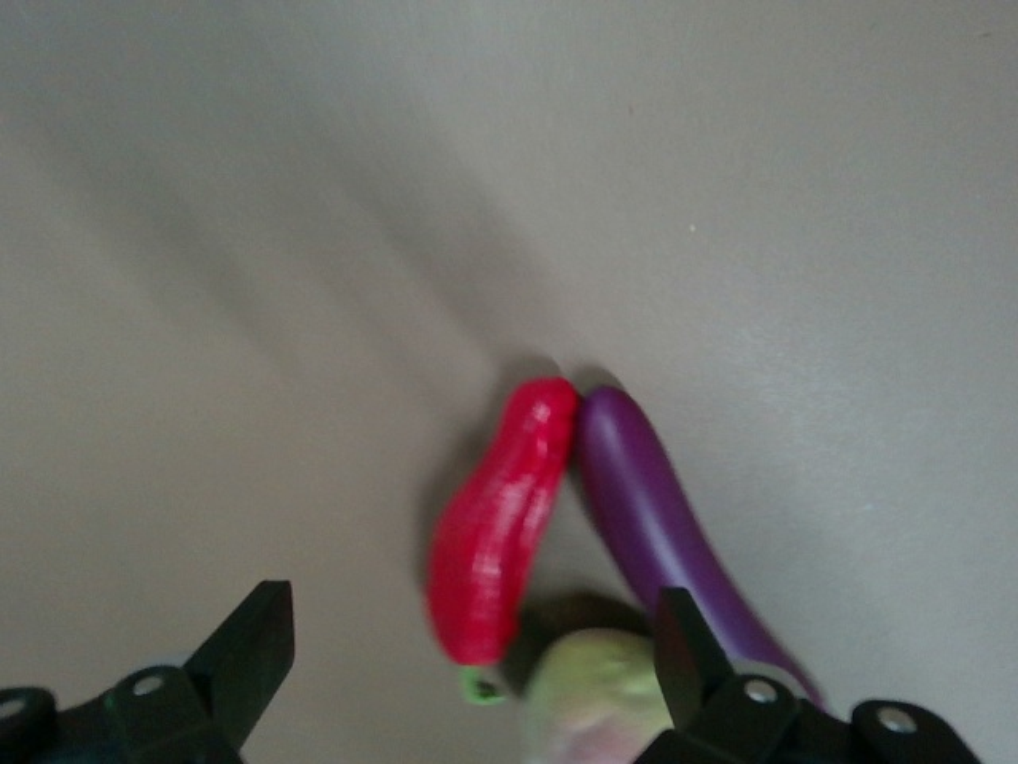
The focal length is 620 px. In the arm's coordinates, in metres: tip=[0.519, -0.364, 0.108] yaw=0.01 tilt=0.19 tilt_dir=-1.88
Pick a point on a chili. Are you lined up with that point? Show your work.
Chili: at (500, 511)
Where the gripper would land: (500, 489)
Offset right in the image ~ 0.000 m
Offset up in the image ~ -0.009 m
Image right, in the arm's axes = (cos(yaw), sin(yaw)) = (cos(0.01), sin(0.01)) = (1.000, 0.010)
Image up, in the arm's axes = (-sin(yaw), cos(yaw)) = (-0.010, 1.000)
Move = offset right * image right + offset up * image up = 0.000 * (1.000, 0.010) + (-0.009) * (-0.010, 1.000) = (0.000, -0.009) m
Target = tip + move = (0.519, -0.364) + (0.000, -0.009) = (0.519, -0.373) m
Length of the move = sqrt(0.000**2 + (-0.009)**2) = 0.009 m
Lined up (within 0.02 m)? 0.009 < 0.02, so yes
